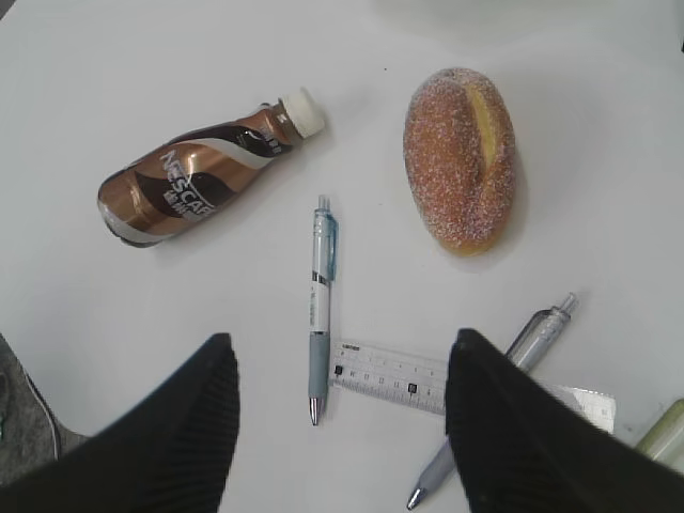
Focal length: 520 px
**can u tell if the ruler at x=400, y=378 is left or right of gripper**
right

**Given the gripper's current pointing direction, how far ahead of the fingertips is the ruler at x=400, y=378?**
15.0cm

